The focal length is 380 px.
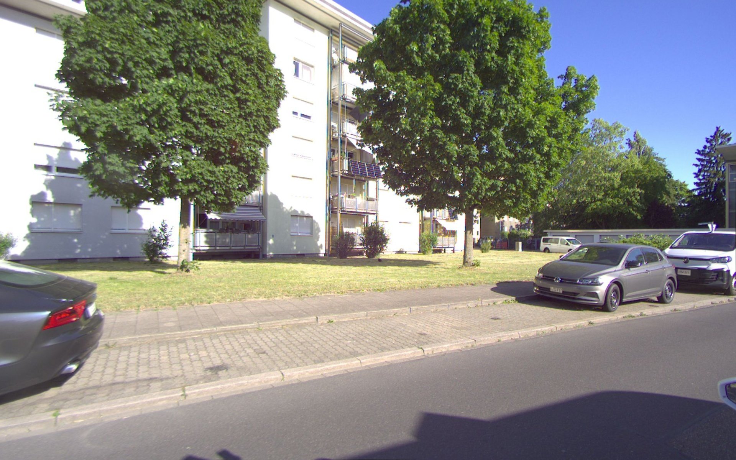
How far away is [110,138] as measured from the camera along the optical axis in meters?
11.2

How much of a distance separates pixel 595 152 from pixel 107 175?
58.7 metres

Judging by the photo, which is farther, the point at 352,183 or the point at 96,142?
the point at 352,183

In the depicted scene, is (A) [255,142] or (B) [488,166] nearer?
(A) [255,142]

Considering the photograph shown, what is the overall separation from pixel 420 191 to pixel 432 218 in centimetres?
2510

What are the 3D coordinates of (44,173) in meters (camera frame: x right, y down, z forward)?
(-16.18, -2.80, 18.70)

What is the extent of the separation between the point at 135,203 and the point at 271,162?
14938 millimetres

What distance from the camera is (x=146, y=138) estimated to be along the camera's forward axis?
362 inches

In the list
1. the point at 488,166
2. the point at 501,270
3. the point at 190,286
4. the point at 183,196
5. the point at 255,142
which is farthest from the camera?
the point at 501,270

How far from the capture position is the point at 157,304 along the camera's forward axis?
700cm

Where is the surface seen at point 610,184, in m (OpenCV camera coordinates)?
(35.29, -6.75, 55.58)

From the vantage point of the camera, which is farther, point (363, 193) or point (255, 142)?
point (363, 193)

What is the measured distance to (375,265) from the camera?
16.7 metres

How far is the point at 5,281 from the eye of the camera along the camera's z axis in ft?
11.7

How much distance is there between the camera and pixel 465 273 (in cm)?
1269

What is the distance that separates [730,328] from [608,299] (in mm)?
1960

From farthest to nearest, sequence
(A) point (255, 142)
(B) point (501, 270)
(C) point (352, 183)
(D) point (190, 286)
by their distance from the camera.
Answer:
(C) point (352, 183) > (B) point (501, 270) > (A) point (255, 142) > (D) point (190, 286)

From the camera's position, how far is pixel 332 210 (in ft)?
96.9

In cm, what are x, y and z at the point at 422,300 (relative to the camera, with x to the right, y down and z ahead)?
(113, 143, 831)

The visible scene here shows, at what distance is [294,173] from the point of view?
90.1ft

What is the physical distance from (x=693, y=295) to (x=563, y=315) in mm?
5880

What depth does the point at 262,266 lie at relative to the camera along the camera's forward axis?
15.4m

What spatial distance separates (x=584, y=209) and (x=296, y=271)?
4923cm
